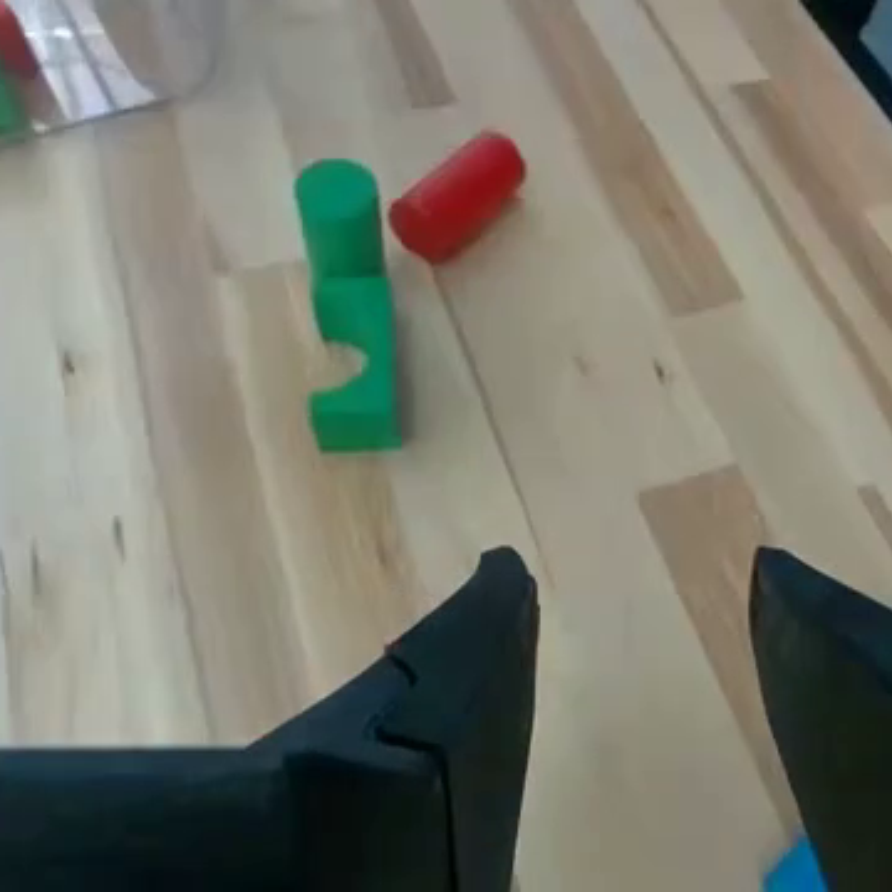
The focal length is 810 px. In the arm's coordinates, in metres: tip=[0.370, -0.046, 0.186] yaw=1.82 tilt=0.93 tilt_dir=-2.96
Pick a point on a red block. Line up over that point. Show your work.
Red block: at (447, 209)
Spot straight below the gripper: (558, 813)
Gap right in the image ~ -0.050 m
Gap up in the image ~ 0.226 m
Image right, in the arm's axes = (cos(yaw), sin(yaw)) = (cos(1.82), sin(1.82)) = (-0.247, 0.969)
Image up, in the arm's axes = (-sin(yaw), cos(yaw)) = (-0.969, -0.247)
Move = gap right * image right + gap up * image up = -0.050 * (-0.247, 0.969) + 0.226 * (-0.969, -0.247) = (-0.207, -0.104) m
Goal = tip + move = (0.370, -0.046) + (-0.207, -0.104) = (0.163, -0.150) m
Length of the move = sqrt((-0.207)**2 + (-0.104)**2) = 0.232 m
Lined up before moving (within 0.02 m)? 0.232 >= 0.02, so no
